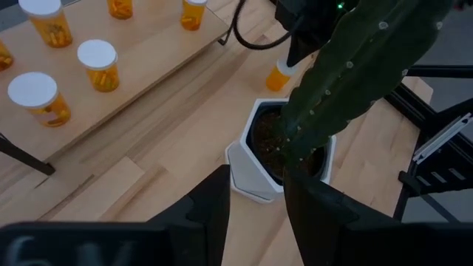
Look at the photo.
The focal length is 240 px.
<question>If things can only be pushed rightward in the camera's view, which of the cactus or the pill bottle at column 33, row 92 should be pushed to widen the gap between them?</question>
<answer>The cactus</answer>
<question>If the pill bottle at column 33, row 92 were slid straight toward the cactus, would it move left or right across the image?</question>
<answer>Right</answer>
